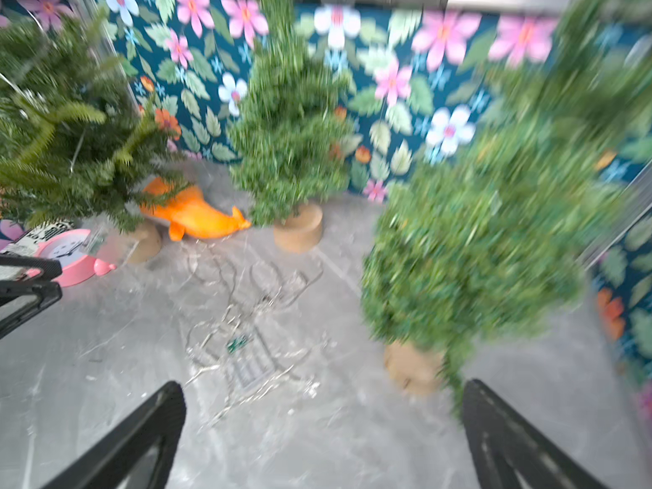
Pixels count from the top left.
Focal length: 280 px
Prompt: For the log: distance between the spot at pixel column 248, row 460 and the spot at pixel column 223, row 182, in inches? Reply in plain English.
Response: Measured in 3D, the distance from the spot at pixel column 248, row 460 to the spot at pixel column 223, row 182 is 23 inches.

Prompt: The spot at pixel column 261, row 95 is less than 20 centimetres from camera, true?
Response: No.

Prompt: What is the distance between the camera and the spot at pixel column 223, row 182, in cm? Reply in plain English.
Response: The spot at pixel column 223, row 182 sits 74 centimetres from the camera.

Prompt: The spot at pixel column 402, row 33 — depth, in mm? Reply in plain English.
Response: In this image, the depth of the spot at pixel column 402, row 33 is roughly 482 millimetres.

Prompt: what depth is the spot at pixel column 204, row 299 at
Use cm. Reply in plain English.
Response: Seen from the camera, the spot at pixel column 204, row 299 lies at a depth of 51 centimetres.

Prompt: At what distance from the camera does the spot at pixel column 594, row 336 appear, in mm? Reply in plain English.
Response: In this image, the depth of the spot at pixel column 594, row 336 is roughly 498 millimetres.

